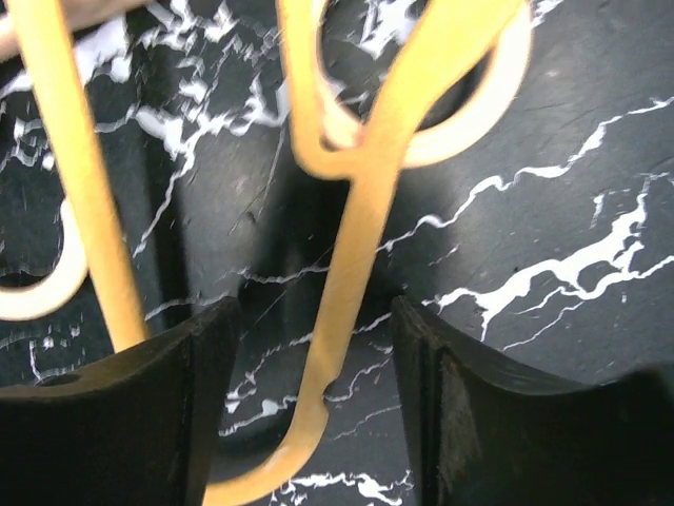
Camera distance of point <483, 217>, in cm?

14.2 cm.

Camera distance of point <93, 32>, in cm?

13.3 cm.

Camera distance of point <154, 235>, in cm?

15.1 cm.

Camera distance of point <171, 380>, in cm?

8.4 cm.

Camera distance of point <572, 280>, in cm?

14.7 cm.

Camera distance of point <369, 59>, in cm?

13.1 cm.

